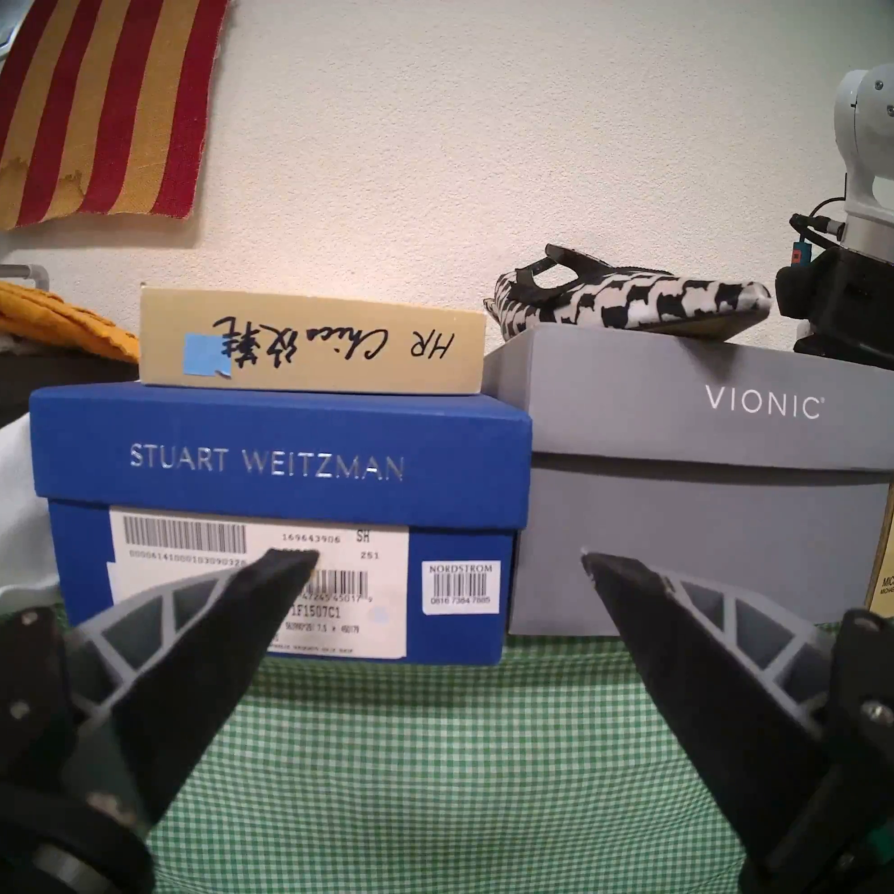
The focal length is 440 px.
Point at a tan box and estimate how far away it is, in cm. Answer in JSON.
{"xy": [203, 339], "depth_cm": 16.4}
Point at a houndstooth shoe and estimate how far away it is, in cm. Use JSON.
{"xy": [640, 308], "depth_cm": 15.5}
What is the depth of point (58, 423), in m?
0.128
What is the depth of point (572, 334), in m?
0.145
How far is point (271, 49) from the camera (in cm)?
38.7
